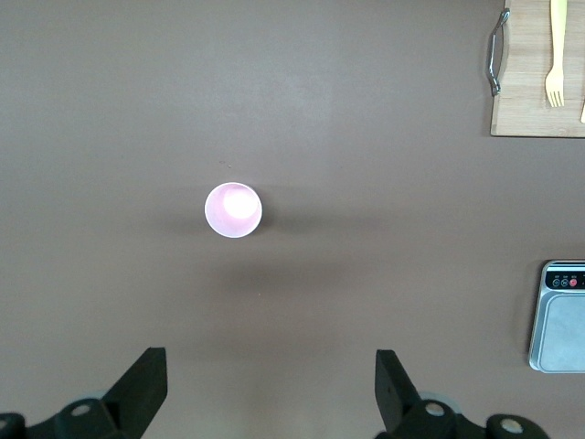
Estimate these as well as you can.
Measured from the camera, the point at (159,193) is 55.2 cm away.
The point at (426,312) sits 60.8 cm from the camera.
In the real scene, the point at (385,320) and the point at (50,45) are separated by 66.7 cm, point to point.
The z-distance from the camera to the point at (50,45) is 50.3 cm.
Straight-line distance, the point at (159,193) to the point at (189,237): 8.3 cm.
Measured from the camera, the point at (356,322) is 60.8 cm away.
